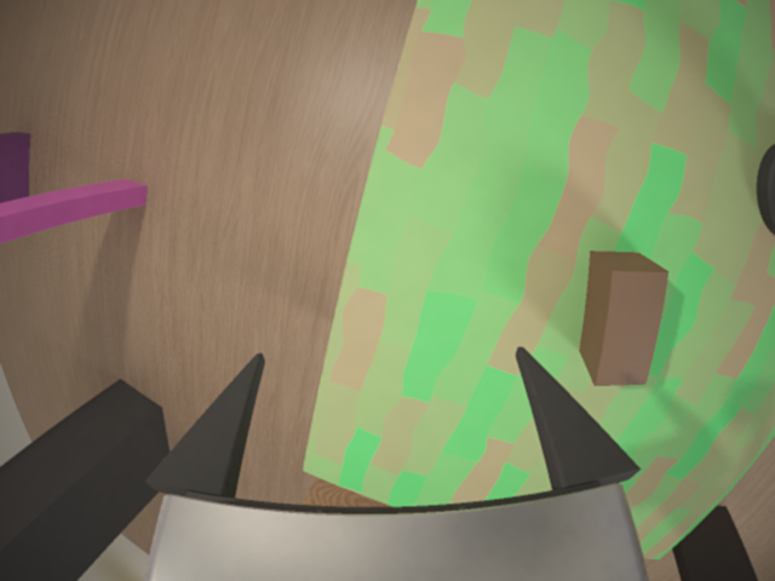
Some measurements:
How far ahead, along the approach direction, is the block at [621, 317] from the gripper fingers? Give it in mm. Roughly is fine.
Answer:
65 millimetres.
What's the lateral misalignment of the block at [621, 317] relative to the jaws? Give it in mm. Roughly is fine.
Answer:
158 millimetres to the right.
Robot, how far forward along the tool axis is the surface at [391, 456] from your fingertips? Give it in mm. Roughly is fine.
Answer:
87 millimetres.
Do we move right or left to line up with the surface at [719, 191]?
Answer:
Right.
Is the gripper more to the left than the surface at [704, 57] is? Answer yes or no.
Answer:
Yes.
